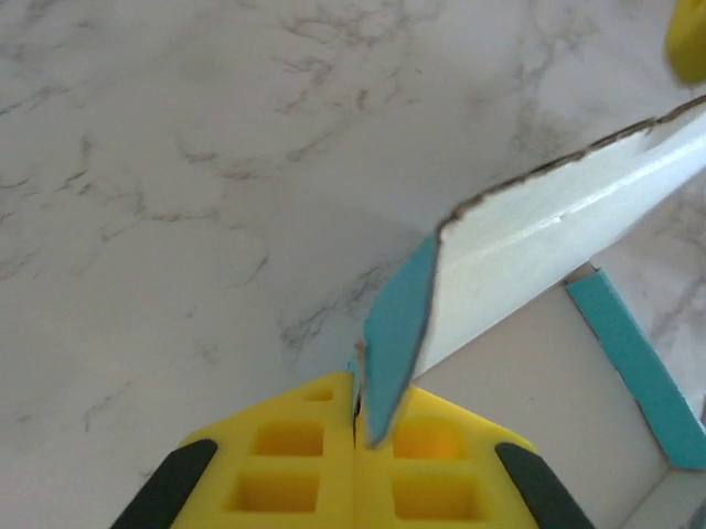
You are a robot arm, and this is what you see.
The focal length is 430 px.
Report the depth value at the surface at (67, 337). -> 18.1 centimeters
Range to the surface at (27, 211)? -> 18.6 centimeters
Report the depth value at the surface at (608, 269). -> 29.3 centimeters
